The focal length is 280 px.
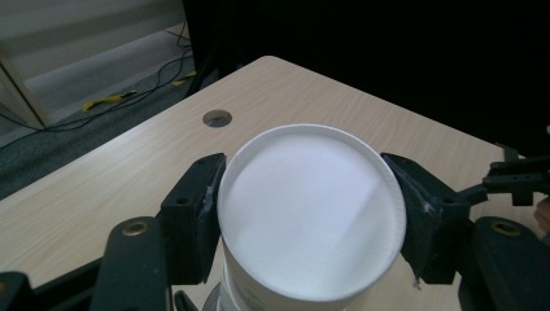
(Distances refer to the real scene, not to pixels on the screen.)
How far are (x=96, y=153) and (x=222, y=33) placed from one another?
3.580 feet

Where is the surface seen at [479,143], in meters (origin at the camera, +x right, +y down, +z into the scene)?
(0.348, -0.021, 0.477)

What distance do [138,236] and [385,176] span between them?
70 millimetres

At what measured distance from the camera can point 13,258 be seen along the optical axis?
11.65 inches

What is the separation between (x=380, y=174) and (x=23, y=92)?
65.83 inches

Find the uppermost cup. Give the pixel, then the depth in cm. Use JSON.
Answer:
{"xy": [311, 215], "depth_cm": 8.2}

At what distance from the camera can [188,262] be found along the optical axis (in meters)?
0.072

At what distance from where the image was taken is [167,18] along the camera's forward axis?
5.321 feet

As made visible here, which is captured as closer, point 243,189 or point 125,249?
point 125,249

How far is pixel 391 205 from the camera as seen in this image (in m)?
0.082

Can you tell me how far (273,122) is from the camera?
48.1 centimetres

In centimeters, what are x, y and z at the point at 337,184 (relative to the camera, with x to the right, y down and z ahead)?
(1.9, 0.9, 8.6)

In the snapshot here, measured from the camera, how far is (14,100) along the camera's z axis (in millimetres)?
1250

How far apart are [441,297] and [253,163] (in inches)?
12.31

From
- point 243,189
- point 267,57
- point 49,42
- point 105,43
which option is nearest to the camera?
point 243,189

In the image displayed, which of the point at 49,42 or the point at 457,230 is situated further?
the point at 49,42

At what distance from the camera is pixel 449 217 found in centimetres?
6.9

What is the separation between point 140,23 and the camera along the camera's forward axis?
150.8 cm
